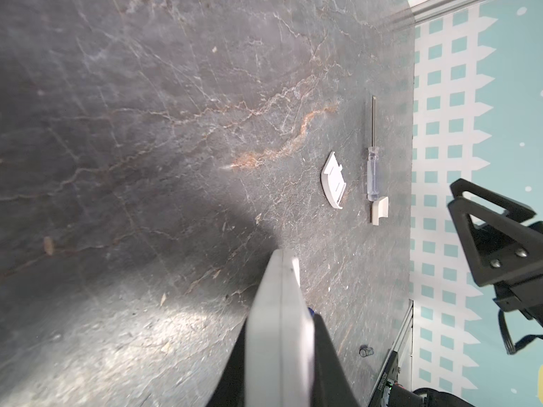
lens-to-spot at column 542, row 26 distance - 45cm
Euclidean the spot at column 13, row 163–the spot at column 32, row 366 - 7cm
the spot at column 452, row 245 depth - 60cm
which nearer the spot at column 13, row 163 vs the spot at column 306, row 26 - the spot at column 13, row 163
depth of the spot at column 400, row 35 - 46cm
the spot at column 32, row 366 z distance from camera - 9cm
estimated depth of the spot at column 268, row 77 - 18cm
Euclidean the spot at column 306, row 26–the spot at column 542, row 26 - 62cm
